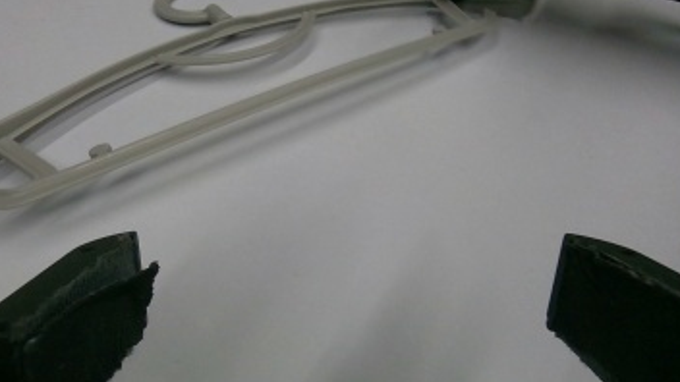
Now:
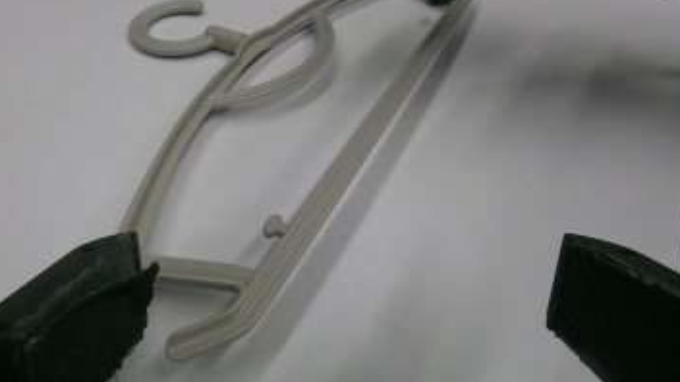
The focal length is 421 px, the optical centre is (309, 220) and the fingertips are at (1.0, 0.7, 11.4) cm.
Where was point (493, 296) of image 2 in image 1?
[489, 296]
